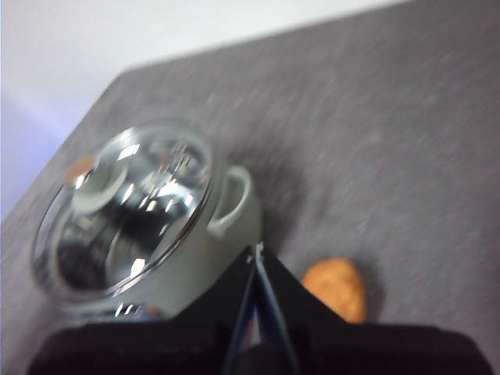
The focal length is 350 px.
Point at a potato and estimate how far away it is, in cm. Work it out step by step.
Position in the image: (336, 288)
Endpoints: (315, 264), (366, 304)
Size in pixels = √((366 − 315)² + (304 − 264)²) = 65 px
Real size ≈ 5.8 cm
Distance from the camera = focal length × real size ÷ size in pixels = 350 × 5.8 ÷ 65 = 31.2 cm
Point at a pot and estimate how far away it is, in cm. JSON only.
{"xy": [199, 250], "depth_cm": 33.1}
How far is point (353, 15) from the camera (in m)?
0.675
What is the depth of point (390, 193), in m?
0.410
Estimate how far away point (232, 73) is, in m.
0.742
